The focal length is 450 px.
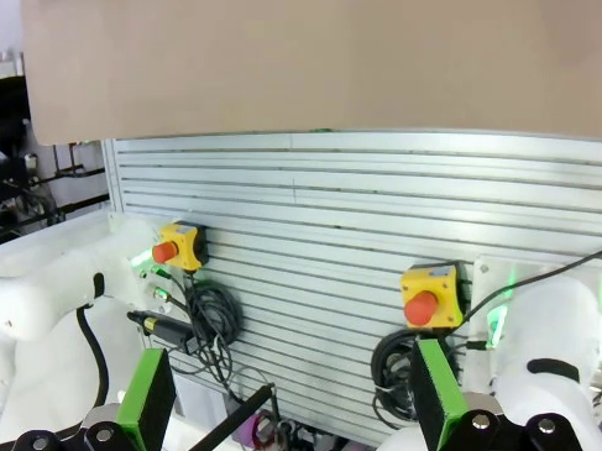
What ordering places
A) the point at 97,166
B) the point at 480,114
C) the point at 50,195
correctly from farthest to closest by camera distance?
the point at 50,195 → the point at 97,166 → the point at 480,114

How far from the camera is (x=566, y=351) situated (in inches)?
15.77

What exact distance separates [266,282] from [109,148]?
49.3 cm

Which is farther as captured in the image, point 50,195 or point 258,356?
point 50,195

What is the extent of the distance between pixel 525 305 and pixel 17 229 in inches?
124.55

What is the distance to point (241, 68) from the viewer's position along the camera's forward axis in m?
0.54

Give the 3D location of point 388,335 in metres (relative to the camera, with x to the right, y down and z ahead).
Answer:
(0.139, 0.173, 0.689)

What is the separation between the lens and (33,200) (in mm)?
2881

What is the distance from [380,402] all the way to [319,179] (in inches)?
15.01

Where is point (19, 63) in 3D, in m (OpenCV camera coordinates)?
(-1.975, -1.149, 2.593)

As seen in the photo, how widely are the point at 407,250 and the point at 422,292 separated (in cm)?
8.3

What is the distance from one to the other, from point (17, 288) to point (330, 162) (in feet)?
1.85

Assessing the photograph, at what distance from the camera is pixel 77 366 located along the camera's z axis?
1118 millimetres

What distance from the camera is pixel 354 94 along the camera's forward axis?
0.48 meters

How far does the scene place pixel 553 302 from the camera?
48.5cm

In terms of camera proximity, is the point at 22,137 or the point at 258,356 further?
the point at 22,137

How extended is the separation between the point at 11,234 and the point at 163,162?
256.9cm

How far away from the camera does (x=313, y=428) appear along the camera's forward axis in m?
0.88

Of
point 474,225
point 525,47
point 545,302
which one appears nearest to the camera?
point 525,47

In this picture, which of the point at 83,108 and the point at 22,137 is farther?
the point at 22,137

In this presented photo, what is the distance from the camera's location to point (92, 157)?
2.28 meters

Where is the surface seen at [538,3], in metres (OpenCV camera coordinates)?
(0.223, -0.207, 0.344)

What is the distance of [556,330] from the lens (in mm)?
436
